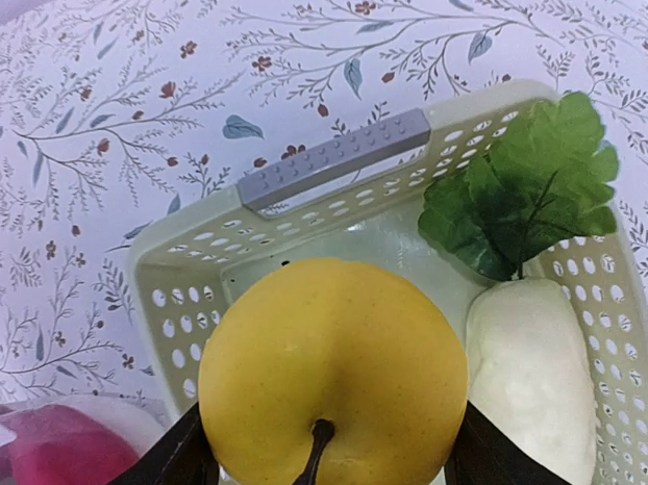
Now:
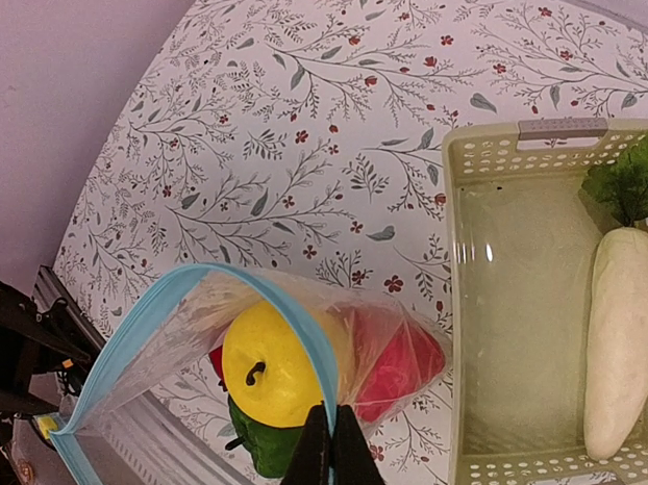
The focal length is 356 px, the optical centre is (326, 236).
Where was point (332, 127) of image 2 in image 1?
[74, 228]
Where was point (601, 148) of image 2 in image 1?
[434, 157]
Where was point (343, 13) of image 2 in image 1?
[77, 59]
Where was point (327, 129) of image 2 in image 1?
[70, 233]
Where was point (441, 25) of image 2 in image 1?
[181, 30]
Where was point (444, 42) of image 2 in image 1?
[184, 53]
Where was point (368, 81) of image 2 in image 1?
[100, 149]
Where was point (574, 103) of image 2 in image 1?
[388, 77]
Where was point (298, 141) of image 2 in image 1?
[49, 256]
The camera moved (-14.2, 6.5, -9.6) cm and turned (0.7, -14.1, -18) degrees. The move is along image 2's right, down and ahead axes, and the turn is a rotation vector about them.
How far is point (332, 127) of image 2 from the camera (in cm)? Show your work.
Same point in image 1: (74, 228)
Lens distortion: too large to triangulate
Estimated depth ≈ 38.9 cm
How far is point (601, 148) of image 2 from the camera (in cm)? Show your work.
Same point in image 1: (434, 157)
Lens distortion: too large to triangulate
Estimated depth ≈ 23.7 cm
